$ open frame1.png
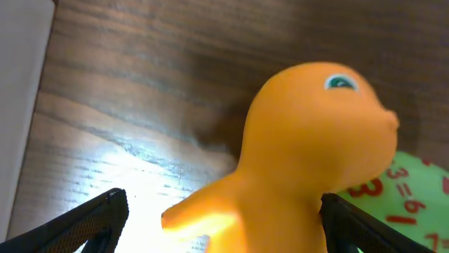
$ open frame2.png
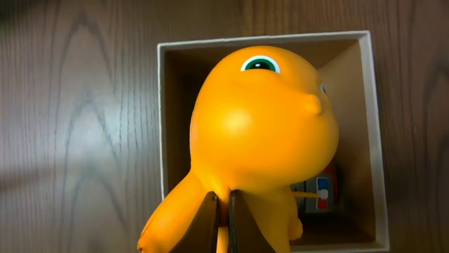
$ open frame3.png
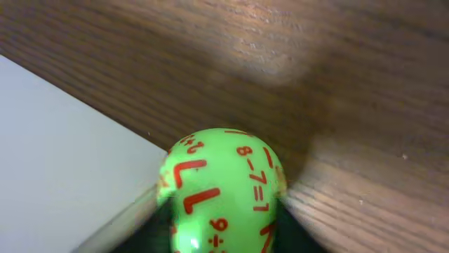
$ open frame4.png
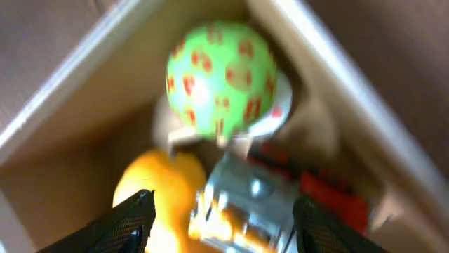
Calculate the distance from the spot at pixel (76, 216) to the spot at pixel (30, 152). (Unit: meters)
around 0.054 m
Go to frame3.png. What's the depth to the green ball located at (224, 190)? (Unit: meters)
around 0.080 m
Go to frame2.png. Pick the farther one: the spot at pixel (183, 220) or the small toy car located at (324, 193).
the small toy car located at (324, 193)
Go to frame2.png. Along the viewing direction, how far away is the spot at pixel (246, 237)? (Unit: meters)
around 0.062 m
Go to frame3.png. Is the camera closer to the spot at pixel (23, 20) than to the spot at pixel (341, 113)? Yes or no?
no
